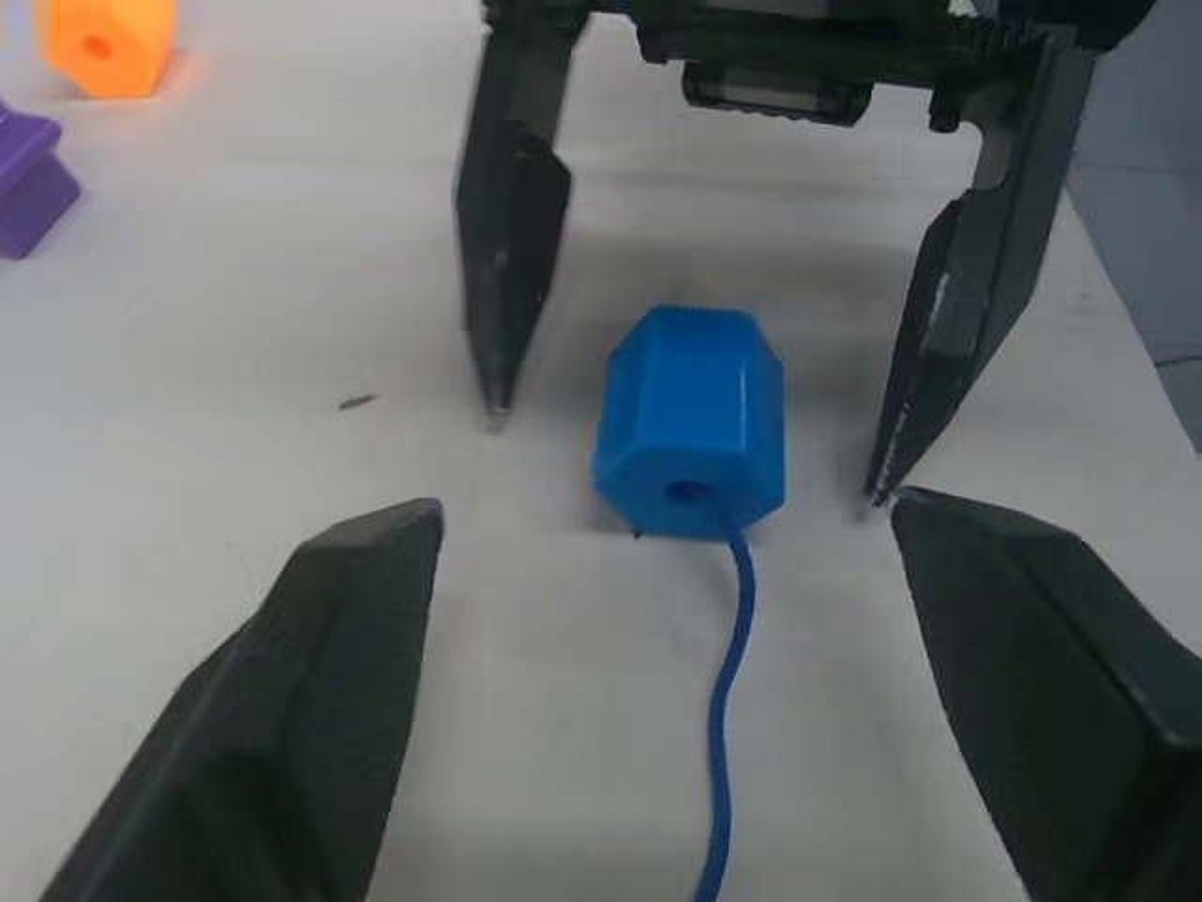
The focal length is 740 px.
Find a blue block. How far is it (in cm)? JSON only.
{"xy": [695, 389], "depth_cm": 11.7}
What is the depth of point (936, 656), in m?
0.090
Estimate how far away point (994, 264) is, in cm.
11.5
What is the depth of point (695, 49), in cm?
13.3
